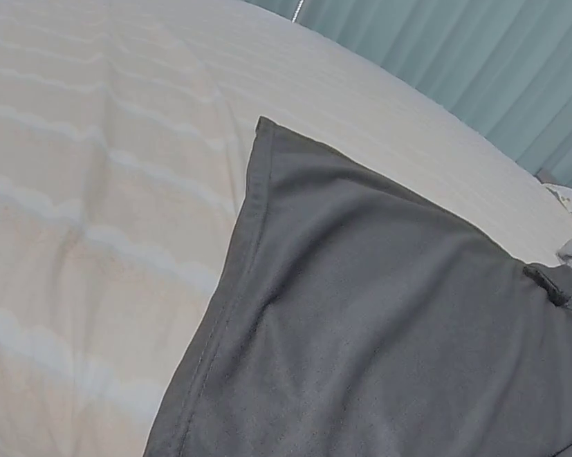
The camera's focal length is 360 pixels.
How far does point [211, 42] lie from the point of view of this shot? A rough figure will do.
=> It's 57 centimeters away.
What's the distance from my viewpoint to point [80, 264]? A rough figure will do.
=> That's 16 centimeters.
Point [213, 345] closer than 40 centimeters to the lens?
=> yes
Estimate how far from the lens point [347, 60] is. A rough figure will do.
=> I'd estimate 103 centimeters.
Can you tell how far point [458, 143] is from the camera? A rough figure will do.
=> 89 centimeters or so.
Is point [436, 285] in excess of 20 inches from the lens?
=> no
